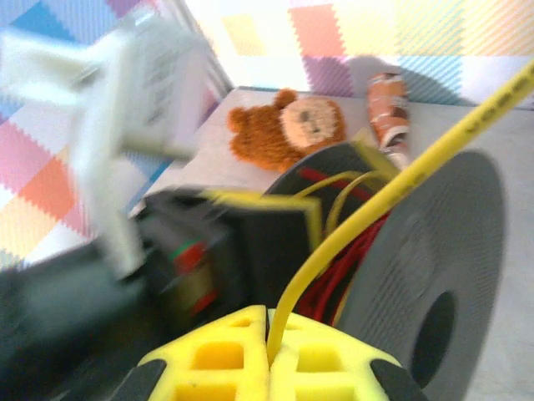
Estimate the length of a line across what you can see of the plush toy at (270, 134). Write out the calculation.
Physical size ≈ 17.9 cm
Edge pixels: (231, 151), (339, 107)
Size in pixels = √((339 − 231)² + (151 − 107)²) = 117 px
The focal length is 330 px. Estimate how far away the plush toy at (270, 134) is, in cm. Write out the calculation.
Distance = focal length × physical size / size in pixels = 330 × 17.9 / 117 = 50.5 cm
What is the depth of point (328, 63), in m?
0.576
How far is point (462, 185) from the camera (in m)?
0.144
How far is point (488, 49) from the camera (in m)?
0.411
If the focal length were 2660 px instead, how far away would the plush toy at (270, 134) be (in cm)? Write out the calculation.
Distance = focal length × physical size / size in pixels = 2660 × 17.9 / 117 = 407.0 cm
